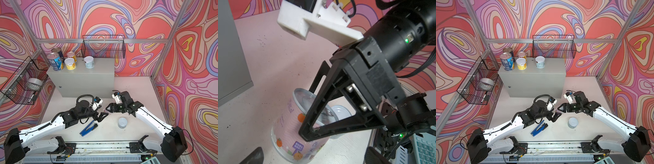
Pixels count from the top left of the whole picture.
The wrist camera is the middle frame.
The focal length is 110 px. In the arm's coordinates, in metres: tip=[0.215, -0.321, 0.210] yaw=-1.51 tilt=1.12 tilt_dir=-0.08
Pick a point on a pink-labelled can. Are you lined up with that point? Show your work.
Pink-labelled can: at (290, 131)
Spot straight below the gripper: (304, 160)
Offset right in the picture ≈ -0.022 m
Offset up in the picture ≈ 0.023 m
Picture right, in the arm's axes = (cos(yaw), sin(yaw)) = (cos(-1.51), sin(-1.51)) = (0.061, -0.998)
Picture up, in the arm's axes = (-sin(yaw), cos(yaw)) = (0.998, 0.061)
Move = offset right * picture right + offset up * picture up = -0.022 * (0.061, -0.998) + 0.023 * (0.998, 0.061) = (0.022, 0.023) m
Goal = tip + move = (0.215, -0.321) + (0.022, 0.023) = (0.237, -0.298) m
Length of the move = sqrt(0.022^2 + 0.023^2) = 0.032 m
Lined up (within 0.02 m)? 0.032 >= 0.02, so no
